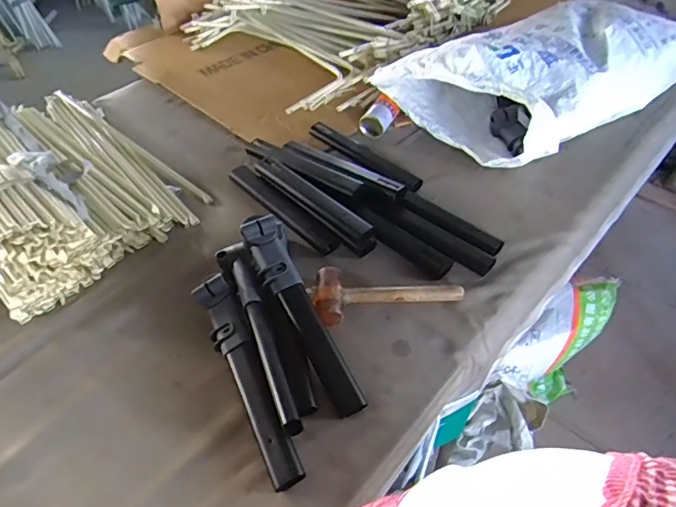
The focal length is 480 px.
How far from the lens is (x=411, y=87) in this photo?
1.27m

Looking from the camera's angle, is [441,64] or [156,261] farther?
[441,64]

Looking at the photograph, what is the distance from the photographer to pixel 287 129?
4.111ft

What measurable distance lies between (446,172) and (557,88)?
12.90 inches

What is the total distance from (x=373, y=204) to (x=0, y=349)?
73.0 centimetres

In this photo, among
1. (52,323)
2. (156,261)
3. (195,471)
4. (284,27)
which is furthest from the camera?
(284,27)

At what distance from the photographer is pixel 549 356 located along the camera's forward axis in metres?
1.41

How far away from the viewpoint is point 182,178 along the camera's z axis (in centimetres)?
113.5

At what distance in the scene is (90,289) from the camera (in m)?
0.94

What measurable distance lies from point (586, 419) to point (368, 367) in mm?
1069

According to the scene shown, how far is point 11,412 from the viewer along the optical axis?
766 millimetres

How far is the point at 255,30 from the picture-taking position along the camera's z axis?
1594 millimetres

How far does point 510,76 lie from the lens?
110.8cm

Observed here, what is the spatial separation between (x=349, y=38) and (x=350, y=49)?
0.494ft

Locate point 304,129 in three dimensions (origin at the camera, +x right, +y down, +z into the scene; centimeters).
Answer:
(-8.5, -31.6, 124.1)

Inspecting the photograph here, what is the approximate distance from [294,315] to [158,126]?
0.77 m

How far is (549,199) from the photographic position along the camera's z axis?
104.0cm

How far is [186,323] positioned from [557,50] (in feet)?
3.48

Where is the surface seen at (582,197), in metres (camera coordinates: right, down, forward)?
(0.546, -0.124, 1.068)

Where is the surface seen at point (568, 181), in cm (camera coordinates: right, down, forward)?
(51.2, -15.9, 106.4)

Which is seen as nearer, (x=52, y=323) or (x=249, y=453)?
(x=249, y=453)

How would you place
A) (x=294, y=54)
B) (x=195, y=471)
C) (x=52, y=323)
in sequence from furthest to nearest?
(x=294, y=54) > (x=52, y=323) > (x=195, y=471)
